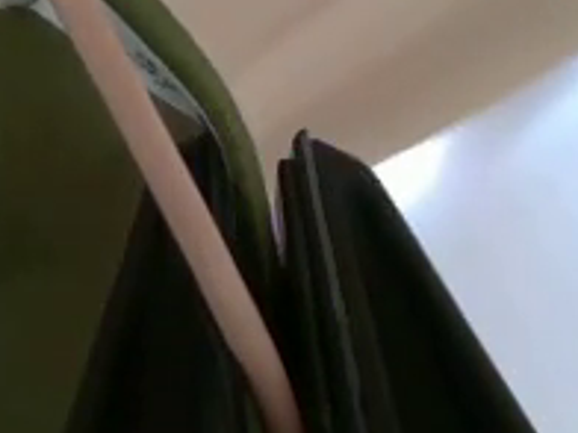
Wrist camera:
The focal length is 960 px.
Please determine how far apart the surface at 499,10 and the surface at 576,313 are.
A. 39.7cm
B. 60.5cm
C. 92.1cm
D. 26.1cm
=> D. 26.1cm
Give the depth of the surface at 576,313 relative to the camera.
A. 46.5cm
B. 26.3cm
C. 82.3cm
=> C. 82.3cm
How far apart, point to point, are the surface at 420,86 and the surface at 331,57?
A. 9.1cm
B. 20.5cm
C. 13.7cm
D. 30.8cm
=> A. 9.1cm
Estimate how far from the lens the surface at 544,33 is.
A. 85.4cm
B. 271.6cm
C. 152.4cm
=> A. 85.4cm
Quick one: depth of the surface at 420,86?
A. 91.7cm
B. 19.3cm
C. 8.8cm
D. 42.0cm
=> A. 91.7cm
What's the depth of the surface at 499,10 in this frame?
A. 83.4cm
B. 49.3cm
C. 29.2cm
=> A. 83.4cm
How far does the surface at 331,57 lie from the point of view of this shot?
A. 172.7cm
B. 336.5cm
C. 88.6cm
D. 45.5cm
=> C. 88.6cm
